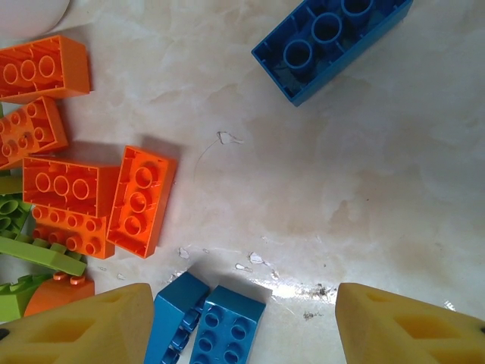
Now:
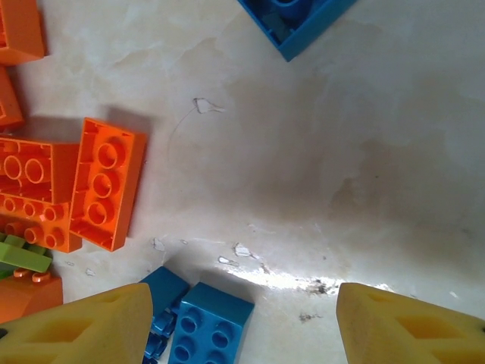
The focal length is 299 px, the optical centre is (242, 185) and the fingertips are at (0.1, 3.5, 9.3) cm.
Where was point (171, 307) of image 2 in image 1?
[195, 306]
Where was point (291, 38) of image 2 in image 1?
[300, 92]
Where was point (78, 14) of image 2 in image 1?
[120, 59]
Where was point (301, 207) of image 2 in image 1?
[305, 223]
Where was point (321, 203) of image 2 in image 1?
[322, 220]
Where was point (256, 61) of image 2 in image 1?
[270, 104]
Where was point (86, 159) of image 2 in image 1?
[124, 180]
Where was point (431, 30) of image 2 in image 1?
[410, 86]
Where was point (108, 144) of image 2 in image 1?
[145, 168]
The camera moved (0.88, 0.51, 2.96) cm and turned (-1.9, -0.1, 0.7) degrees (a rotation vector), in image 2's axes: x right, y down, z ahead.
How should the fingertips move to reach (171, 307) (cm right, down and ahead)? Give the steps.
Match in image 1: (195, 306)
Lens distortion: small
With the camera's turn undone = (195, 306) rotated by (1.9, 0.1, -0.7) degrees = (198, 295)
Parallax in x = 198 − 171 = 27 px
Pixels from centre = 198 − 242 = -44 px
Depth = (focal length × move right − pixels from centre × move ahead) ÷ parallax = (299 × 0.88 − (-44) × 2.96) ÷ 27 = (263.12 − (-130.24)) ÷ 27 = 393.36 ÷ 27 = 14.6 cm
Right of the camera = (x − centre x) × depth ÷ focal length = (171 − 242) × 14.6 ÷ 299 = -3.5 cm
Down from the camera = (y − centre y) × depth ÷ focal length = (307 − 185) × 14.6 ÷ 299 = 6.0 cm
Offset = (right, down, depth) − fingertips = (-3.5, 6.0, 14.6) − (0.1, 3.5, 9.3) = (-3.6, 2.5, 5.3) cm
Is that point where the fingertips would close? no
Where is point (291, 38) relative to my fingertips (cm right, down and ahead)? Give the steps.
Match in image 1: (300, 92)
Lens distortion: small
With the camera's turn undone = (300, 92) rotated by (1.9, 0.1, -0.7) degrees = (300, 80)
Parallax in y = 80 − 38 = 42 px
Pixels from centre = 80 − 185 = -105 px
Depth = (focal length × move down − pixels from centre × move ahead) ÷ parallax = (299 × 0.51 − (-105) × 2.96) ÷ 42 = (152.49 − (-310.8)) ÷ 42 = 463.29 ÷ 42 = 11.0 cm
Right of the camera = (x − centre x) × depth ÷ focal length = (291 − 242) × 11.0 ÷ 299 = 1.8 cm
Down from the camera = (y − centre y) × depth ÷ focal length = (38 − 185) × 11.0 ÷ 299 = -5.4 cm
Offset = (right, down, depth) − fingertips = (1.8, -5.4, 11.0) − (0.1, 3.5, 9.3) = (1.7, -8.9, 1.7) cm
Is that point where the fingertips would close? no
